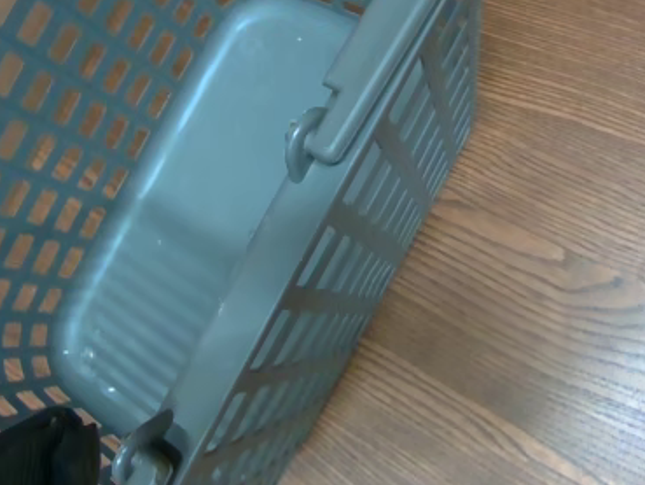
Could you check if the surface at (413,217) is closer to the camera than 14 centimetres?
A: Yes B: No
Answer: B
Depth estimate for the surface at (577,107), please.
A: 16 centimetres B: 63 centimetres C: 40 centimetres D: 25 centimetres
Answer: C
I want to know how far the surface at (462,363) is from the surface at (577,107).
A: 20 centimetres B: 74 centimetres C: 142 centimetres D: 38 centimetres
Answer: A
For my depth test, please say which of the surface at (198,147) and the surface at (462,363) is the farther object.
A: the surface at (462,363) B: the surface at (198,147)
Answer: B
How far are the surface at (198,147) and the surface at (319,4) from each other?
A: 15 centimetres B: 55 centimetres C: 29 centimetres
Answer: A
